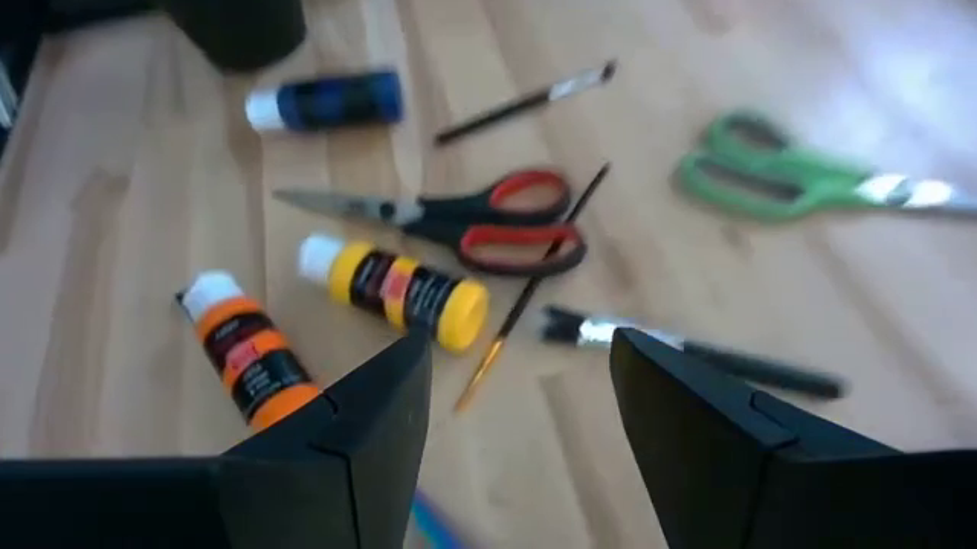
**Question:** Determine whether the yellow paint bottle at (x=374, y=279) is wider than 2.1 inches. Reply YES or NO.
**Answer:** NO.

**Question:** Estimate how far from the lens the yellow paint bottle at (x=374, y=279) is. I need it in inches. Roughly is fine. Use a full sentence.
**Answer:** The distance from the camera to the yellow paint bottle at (x=374, y=279) is 10 inches.

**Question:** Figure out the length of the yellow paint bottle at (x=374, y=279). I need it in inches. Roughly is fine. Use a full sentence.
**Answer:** The actual length of the yellow paint bottle at (x=374, y=279) is close to 4 inches.

